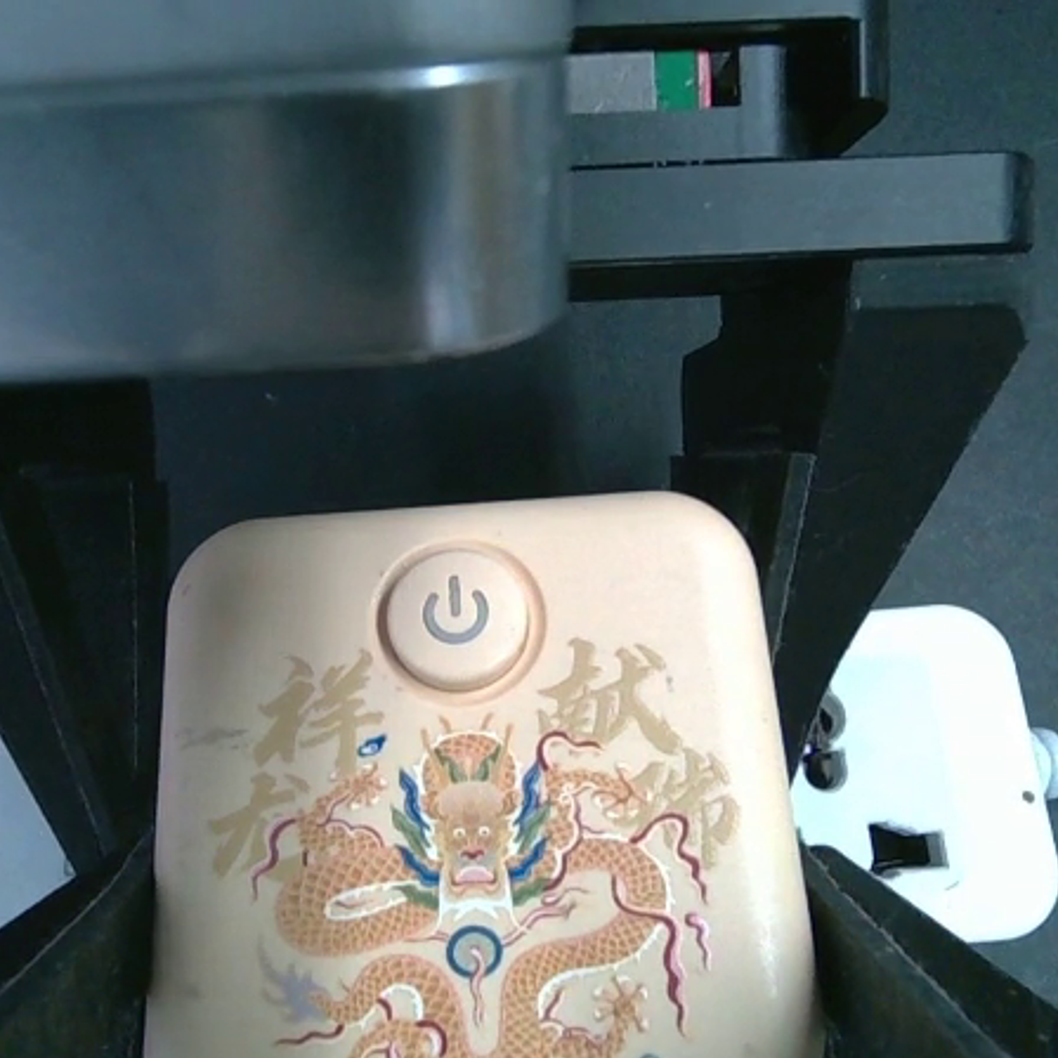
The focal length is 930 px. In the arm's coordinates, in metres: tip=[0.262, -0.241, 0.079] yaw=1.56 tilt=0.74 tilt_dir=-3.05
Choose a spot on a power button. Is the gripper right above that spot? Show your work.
Power button: at (459, 608)
Where the gripper would land: (485, 894)
Gap right in the picture ≈ 0.000 m
Gap up in the picture ≈ 0.026 m
Picture right, in the arm's axes = (cos(yaw), sin(yaw)) = (cos(1.56), sin(1.56)) = (0.011, 1.000)
Picture up, in the arm's axes = (-sin(yaw), cos(yaw)) = (-1.000, 0.011)
Move = gap right × picture right + gap up × picture up = 0.000 × (0.011, 1.000) + 0.026 × (-1.000, 0.011) = (-0.026, 0.000) m
New position = tip + move = (0.262, -0.241) + (-0.026, 0.000) = (0.236, -0.241) m
Length of the move = √((-0.026)² + 0.000²) = 0.026 m
Lined up (within 0.02 m)? 0.026 ≥ 0.02, so no
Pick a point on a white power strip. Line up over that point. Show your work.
White power strip: at (931, 801)
Where the gripper would land: (485, 894)
Gap right in the picture ≈ 0.062 m
Gap up in the picture ≈ 0.011 m
Picture right, in the arm's axes = (cos(yaw), sin(yaw)) = (cos(1.56), sin(1.56)) = (0.011, 1.000)
Picture up, in the arm's axes = (-sin(yaw), cos(yaw)) = (-1.000, 0.011)
Move = gap right × picture right + gap up × picture up = 0.062 × (0.011, 1.000) + 0.011 × (-1.000, 0.011) = (-0.010, 0.062) m
New position = tip + move = (0.262, -0.241) + (-0.010, 0.062) = (0.252, -0.179) m
Length of the move = √((-0.010)² + 0.062²) = 0.063 m
Lined up before moving (within 0.02 m)? 0.063 ≥ 0.02, so no
